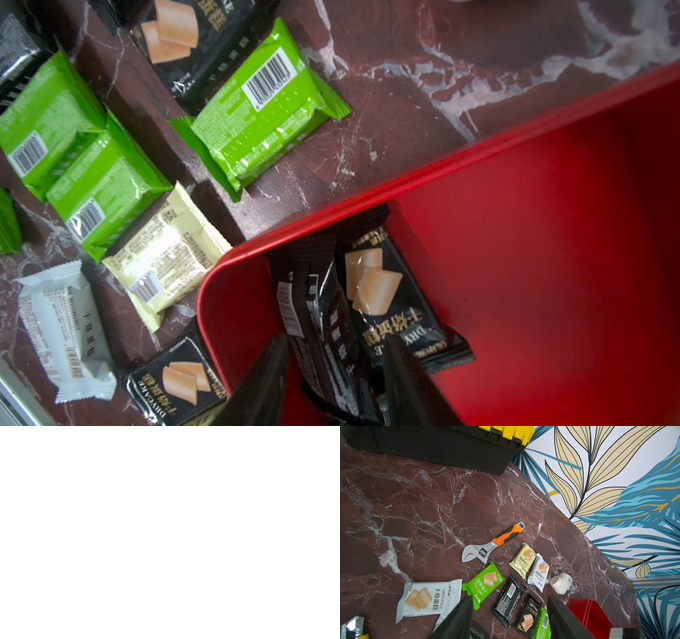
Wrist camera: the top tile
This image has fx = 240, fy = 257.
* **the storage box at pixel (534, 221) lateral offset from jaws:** right 9.6 cm
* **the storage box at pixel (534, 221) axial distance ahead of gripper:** 3.9 cm
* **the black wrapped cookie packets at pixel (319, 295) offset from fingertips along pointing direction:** 1.5 cm
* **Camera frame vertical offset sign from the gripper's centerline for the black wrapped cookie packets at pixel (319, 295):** up
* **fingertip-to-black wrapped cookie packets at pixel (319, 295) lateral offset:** left 0.7 cm
